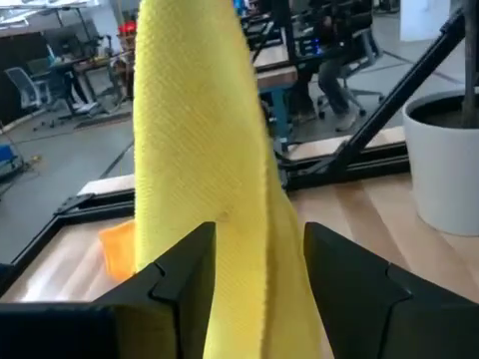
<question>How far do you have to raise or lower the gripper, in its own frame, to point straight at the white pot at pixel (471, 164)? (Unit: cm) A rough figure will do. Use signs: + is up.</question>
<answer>-4</answer>
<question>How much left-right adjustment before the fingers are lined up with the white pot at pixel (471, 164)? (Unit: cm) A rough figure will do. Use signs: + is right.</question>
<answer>22</answer>
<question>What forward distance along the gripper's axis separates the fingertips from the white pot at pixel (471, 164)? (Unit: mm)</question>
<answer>210</answer>
